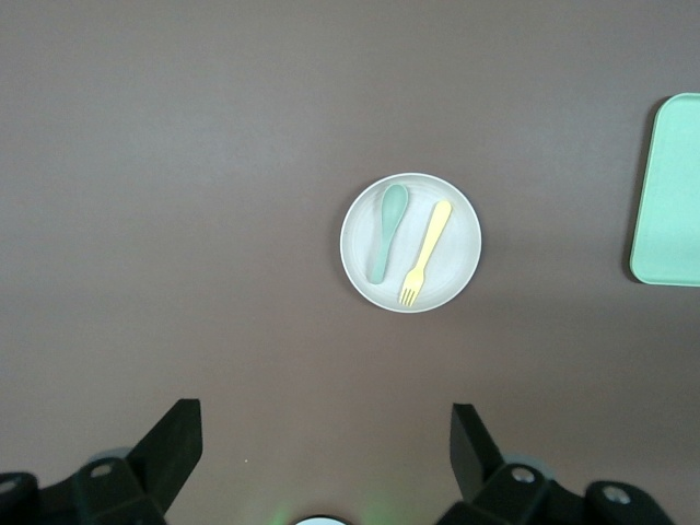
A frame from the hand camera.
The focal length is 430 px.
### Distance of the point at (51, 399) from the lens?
67.8 cm

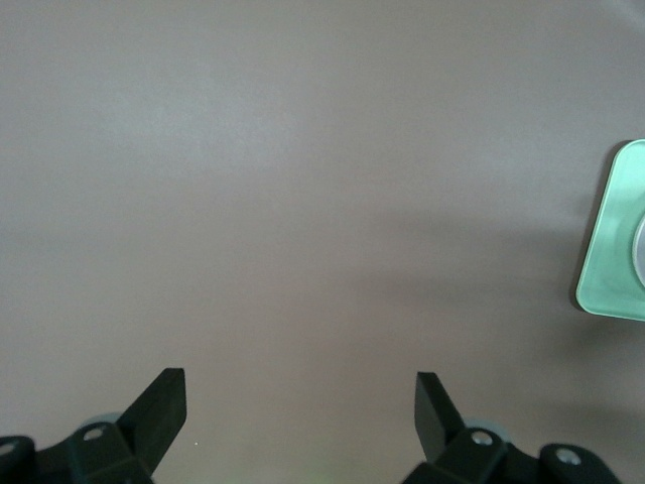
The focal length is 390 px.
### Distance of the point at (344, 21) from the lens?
53.8 cm

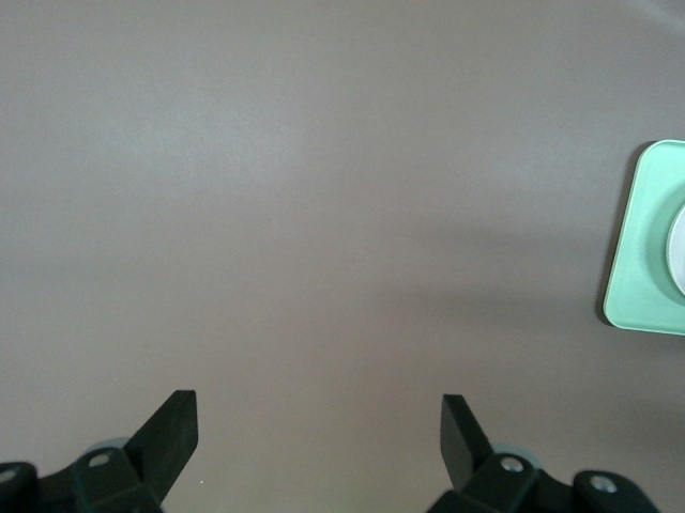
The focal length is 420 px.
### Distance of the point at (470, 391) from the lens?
62.2 cm

